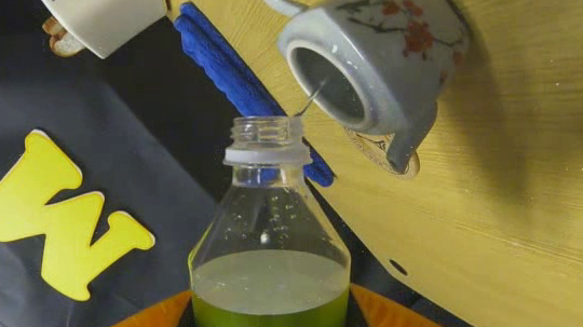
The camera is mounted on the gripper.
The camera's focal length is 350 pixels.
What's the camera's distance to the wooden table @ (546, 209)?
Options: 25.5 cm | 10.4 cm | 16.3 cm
16.3 cm
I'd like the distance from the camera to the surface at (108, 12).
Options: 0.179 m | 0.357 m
0.357 m
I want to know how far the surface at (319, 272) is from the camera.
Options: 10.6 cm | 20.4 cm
10.6 cm
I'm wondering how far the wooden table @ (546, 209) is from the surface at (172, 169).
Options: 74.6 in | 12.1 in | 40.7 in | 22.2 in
22.2 in
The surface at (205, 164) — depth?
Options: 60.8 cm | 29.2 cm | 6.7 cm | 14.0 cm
60.8 cm
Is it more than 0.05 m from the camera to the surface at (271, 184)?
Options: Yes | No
Yes
